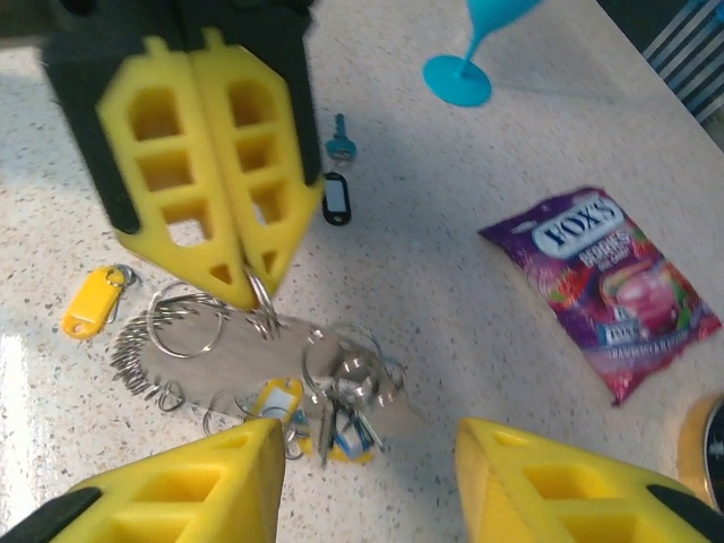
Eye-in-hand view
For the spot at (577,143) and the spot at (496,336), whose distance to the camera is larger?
Farther: the spot at (577,143)
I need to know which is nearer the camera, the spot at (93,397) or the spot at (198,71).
The spot at (198,71) is the nearer one.
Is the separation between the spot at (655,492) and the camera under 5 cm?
No.
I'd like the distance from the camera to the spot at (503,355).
Maybe 32.0 cm.
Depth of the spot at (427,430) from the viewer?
Roughly 28.3 cm.
